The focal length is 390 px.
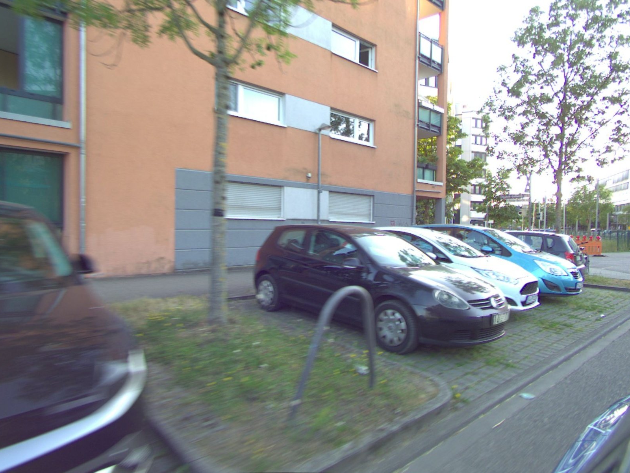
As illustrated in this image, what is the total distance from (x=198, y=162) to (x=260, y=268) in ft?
15.5

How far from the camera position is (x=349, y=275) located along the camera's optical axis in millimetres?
5177

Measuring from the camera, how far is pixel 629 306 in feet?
27.7

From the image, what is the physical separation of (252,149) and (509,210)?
31260 millimetres

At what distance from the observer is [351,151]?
560 inches

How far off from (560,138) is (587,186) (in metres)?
27.2

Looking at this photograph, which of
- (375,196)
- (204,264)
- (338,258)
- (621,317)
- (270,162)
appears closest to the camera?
(338,258)

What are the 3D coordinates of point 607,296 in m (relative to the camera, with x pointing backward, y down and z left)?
(-9.55, 1.33, -6.72)

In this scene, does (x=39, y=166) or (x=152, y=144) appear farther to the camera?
(x=152, y=144)

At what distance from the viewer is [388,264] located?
4979 millimetres

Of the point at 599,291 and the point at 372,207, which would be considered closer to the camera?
the point at 599,291

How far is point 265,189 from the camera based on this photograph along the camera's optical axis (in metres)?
11.8

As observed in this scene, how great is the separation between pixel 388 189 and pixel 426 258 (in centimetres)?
1030

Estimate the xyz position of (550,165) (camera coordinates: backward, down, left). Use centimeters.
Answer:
(-1504, -250, -863)

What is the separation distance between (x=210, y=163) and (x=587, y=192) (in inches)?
1395

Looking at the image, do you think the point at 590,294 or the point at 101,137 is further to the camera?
the point at 590,294

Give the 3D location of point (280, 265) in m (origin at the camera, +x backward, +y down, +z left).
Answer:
(-6.34, 0.45, 0.58)

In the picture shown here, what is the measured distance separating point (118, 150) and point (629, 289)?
1332 centimetres

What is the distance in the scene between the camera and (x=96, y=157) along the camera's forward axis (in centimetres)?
839

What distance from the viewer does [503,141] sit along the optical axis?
15053 millimetres

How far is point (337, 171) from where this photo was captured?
13790 millimetres

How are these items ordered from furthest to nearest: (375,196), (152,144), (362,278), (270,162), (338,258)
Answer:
(375,196)
(270,162)
(152,144)
(338,258)
(362,278)

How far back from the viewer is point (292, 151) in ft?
40.4
